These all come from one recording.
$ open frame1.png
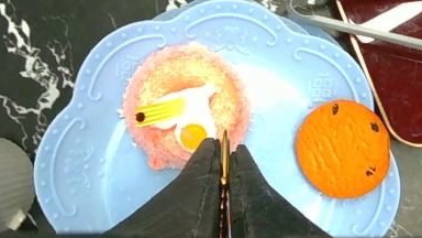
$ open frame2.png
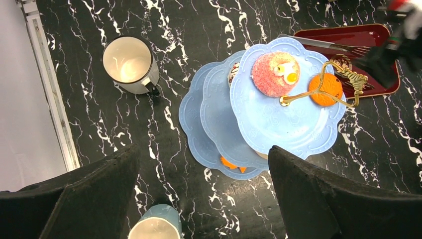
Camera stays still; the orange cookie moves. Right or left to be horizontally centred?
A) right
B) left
B
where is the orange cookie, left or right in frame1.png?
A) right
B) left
A
